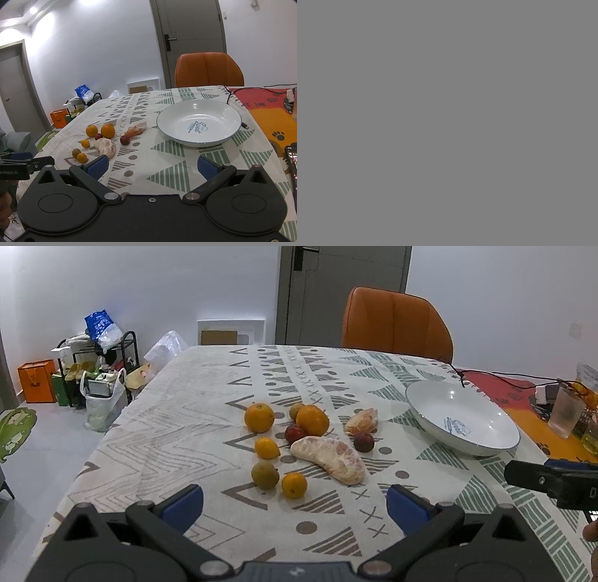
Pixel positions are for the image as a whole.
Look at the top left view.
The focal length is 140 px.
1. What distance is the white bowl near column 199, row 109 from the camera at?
about 38.9 cm
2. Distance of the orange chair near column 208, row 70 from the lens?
about 83.2 cm
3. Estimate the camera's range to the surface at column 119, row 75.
about 185.7 cm
